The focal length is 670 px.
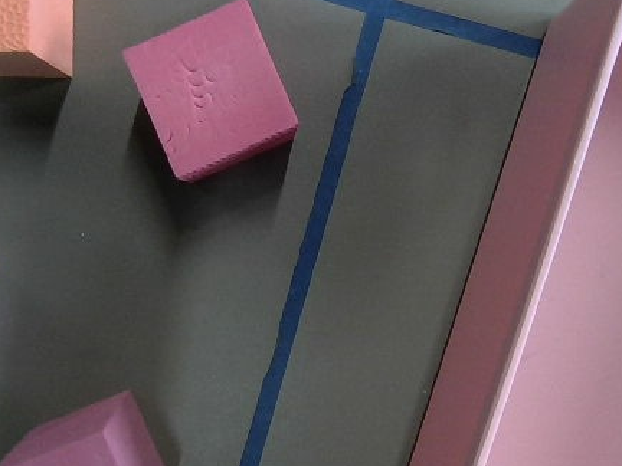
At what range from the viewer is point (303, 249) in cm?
35.6

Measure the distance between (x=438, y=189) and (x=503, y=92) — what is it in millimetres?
61

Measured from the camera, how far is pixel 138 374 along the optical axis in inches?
13.97

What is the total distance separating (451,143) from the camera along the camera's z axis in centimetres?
35.7

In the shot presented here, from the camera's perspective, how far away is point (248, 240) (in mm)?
354

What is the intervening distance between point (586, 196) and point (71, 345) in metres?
0.286

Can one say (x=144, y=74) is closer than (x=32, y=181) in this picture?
Yes

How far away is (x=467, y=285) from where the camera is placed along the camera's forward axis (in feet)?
1.186

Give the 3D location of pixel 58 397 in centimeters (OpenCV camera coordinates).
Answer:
(-13.7, 8.9, 35.3)

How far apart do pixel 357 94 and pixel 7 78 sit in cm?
18.5

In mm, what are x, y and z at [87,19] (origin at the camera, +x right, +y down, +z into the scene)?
(-117, -112, 342)

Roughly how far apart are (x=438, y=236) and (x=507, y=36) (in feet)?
0.363

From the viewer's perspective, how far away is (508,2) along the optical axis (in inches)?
13.97

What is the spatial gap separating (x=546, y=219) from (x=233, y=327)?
0.556 ft

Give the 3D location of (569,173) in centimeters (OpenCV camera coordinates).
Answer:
(9.7, -2.3, 25.9)

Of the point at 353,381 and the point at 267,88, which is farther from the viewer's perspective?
the point at 353,381

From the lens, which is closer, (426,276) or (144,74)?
(144,74)

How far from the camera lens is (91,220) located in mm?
348

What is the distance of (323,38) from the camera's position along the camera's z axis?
0.350m

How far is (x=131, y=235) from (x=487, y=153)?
19.4cm

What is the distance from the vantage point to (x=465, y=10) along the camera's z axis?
1.160ft
